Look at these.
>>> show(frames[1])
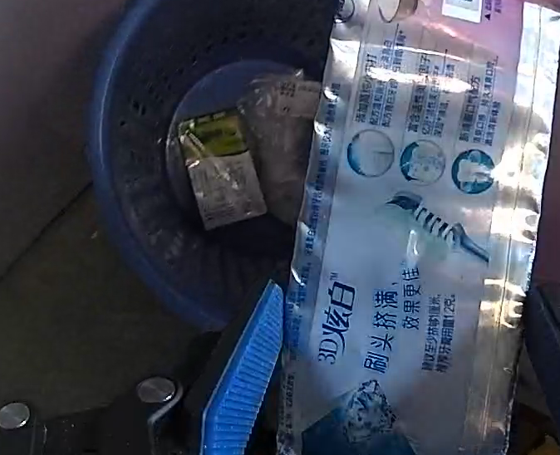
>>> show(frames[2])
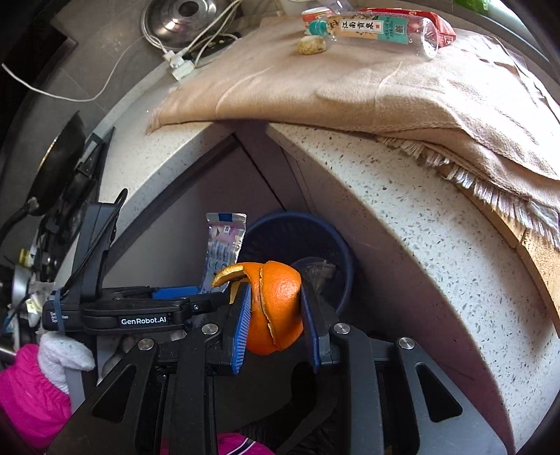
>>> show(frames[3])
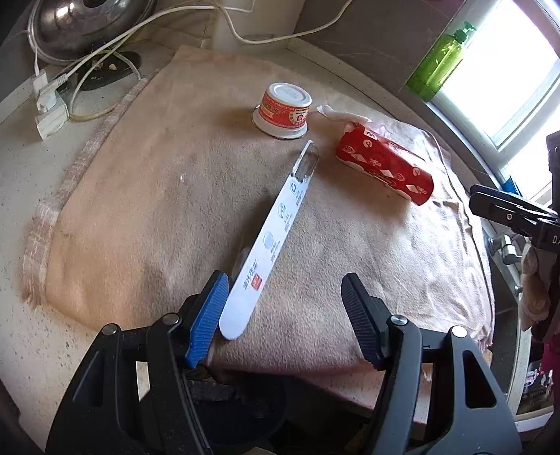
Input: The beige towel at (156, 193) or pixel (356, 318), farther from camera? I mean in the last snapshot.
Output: the beige towel at (156, 193)
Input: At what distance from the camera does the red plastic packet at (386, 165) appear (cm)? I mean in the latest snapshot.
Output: 22.6 centimetres
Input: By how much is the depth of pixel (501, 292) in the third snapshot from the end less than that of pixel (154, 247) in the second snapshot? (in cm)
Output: 21.6 centimetres
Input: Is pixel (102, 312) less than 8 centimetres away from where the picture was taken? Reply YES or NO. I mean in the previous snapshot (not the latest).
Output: NO
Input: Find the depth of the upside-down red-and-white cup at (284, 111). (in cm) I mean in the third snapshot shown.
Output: 22.2 centimetres
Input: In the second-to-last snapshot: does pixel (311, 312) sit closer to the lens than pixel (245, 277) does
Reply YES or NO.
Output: YES
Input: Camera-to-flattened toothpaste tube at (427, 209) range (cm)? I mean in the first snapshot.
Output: 10.2 centimetres
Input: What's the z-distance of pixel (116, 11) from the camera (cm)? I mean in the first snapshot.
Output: 20.2 centimetres
